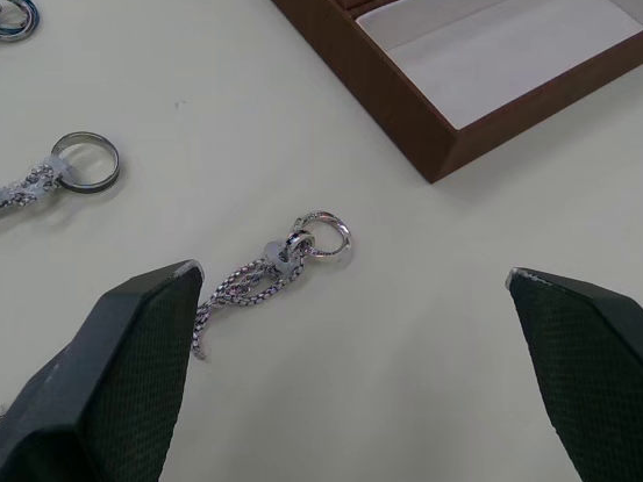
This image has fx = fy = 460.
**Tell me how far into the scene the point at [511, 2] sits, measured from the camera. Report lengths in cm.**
21.8 centimetres

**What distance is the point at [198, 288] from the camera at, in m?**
0.099 metres

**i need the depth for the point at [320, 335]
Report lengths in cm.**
14.0 centimetres

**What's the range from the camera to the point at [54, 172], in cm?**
14.7 centimetres

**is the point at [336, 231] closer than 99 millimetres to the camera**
no

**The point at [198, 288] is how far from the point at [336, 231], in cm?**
6.7 centimetres

